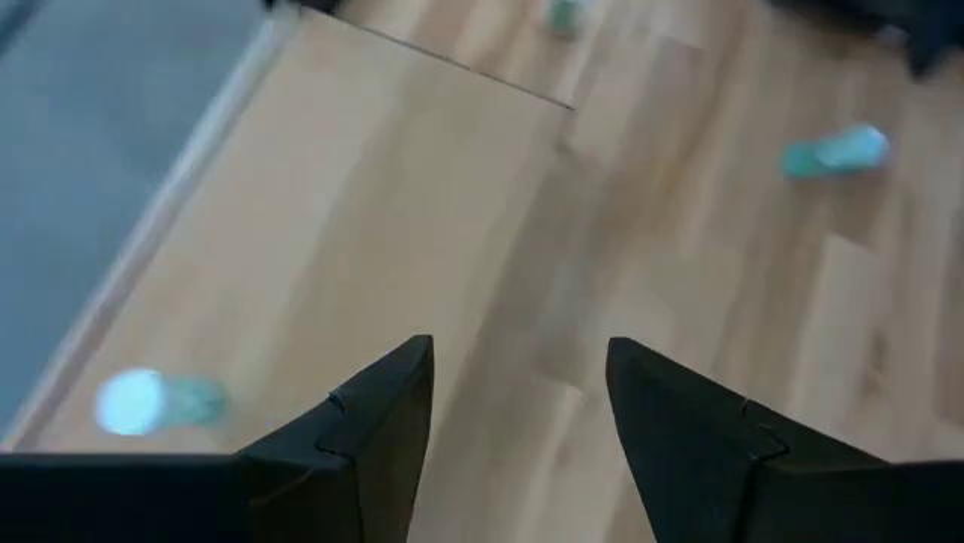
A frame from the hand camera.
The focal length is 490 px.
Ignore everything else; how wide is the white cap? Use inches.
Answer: 1.2 inches
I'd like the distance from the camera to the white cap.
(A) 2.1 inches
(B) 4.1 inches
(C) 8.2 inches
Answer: (C) 8.2 inches
